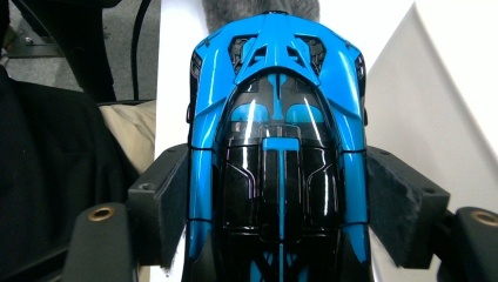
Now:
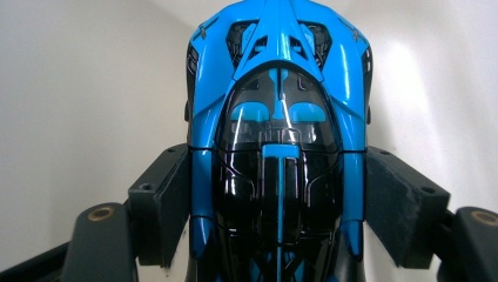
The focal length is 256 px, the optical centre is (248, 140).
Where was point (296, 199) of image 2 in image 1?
moved
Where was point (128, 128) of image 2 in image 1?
hidden
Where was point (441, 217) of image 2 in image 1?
on the gripper
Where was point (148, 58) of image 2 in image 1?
hidden
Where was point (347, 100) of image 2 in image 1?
moved
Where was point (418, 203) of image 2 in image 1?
on the gripper
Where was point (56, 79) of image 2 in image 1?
hidden
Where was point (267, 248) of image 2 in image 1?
moved
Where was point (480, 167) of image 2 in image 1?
out of view
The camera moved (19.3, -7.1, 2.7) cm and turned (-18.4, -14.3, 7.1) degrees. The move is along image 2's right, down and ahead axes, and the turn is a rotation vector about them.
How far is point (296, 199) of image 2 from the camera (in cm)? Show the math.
Same point in image 1: it moved, so can't triangulate
Estimated depth ≈ 7.8 cm
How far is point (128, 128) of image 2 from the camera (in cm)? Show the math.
Same point in image 1: hidden, so can't triangulate
Estimated depth ≈ 21.0 cm
